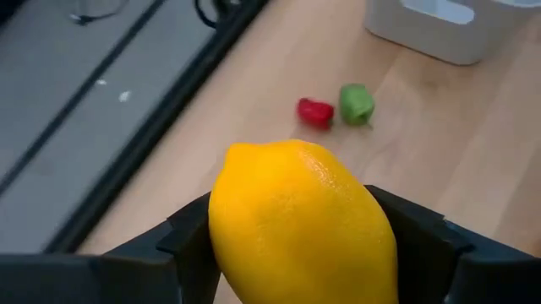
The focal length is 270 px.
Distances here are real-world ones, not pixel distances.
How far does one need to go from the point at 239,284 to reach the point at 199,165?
0.693ft

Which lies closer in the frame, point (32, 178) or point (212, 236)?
point (212, 236)

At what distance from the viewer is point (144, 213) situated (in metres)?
0.263

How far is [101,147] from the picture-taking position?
128.3 centimetres

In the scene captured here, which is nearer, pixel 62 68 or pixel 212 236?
pixel 212 236

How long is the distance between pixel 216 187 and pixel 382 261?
0.159ft

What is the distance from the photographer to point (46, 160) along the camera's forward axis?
1.313m

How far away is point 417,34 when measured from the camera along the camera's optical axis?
251 millimetres

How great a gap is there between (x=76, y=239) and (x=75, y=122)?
4.500ft

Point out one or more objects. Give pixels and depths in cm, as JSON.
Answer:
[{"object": "yellow lemon", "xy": [300, 223], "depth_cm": 6.7}, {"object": "red berry", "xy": [314, 111], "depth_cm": 24.4}]

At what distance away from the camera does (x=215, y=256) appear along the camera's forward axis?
0.263 feet

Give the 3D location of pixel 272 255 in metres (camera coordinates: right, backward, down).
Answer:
(0.000, -0.066, 0.024)

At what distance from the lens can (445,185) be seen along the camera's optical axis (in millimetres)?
231

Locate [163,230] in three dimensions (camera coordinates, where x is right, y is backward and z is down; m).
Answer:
(-0.028, -0.069, 0.019)

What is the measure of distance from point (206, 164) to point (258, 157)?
201mm

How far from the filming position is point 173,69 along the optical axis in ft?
4.411

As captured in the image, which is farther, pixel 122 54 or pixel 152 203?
pixel 122 54

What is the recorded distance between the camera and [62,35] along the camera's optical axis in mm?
1547
